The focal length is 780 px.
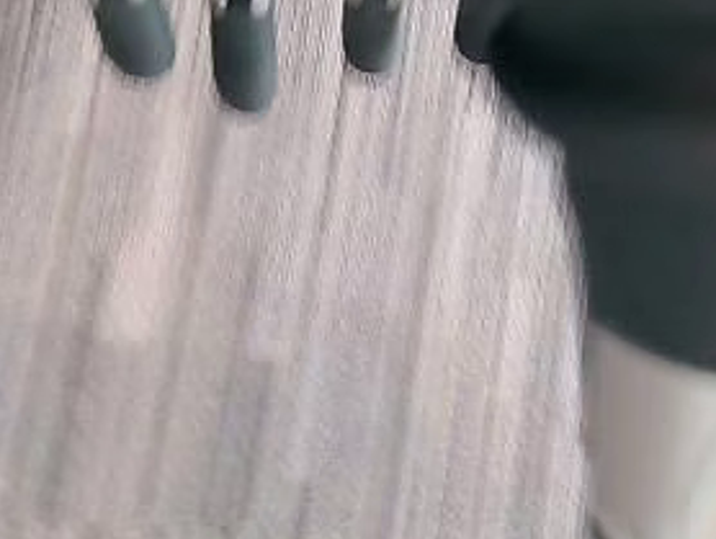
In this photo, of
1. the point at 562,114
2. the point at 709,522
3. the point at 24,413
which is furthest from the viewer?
the point at 24,413

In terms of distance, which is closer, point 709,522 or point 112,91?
point 709,522

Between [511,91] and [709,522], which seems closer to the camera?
[511,91]

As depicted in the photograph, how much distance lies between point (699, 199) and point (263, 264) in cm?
54.9

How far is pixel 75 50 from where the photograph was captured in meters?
0.57

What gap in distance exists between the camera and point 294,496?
61.6cm

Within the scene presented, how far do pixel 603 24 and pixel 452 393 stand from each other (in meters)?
0.62

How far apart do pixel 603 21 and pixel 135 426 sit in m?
0.56

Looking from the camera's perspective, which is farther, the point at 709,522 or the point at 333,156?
the point at 333,156

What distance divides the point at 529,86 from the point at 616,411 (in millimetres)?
39

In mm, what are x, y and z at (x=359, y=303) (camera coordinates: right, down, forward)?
(1, 25, 633)

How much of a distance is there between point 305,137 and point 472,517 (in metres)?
0.35

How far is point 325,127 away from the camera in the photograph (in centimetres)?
62.2

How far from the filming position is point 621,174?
0.07 metres

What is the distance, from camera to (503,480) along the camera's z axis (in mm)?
680

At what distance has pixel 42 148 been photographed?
56.2 cm

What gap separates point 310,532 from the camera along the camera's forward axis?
62.0cm

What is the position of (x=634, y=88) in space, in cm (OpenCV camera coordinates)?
(2.3, -1.5, 6.3)

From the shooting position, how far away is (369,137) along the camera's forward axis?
63.5 centimetres

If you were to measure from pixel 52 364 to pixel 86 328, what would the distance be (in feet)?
0.11

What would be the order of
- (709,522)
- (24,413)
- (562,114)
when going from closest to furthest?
(562,114)
(709,522)
(24,413)

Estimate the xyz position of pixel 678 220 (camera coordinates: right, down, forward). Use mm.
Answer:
(29, -5, 71)

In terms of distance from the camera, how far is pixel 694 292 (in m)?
0.07
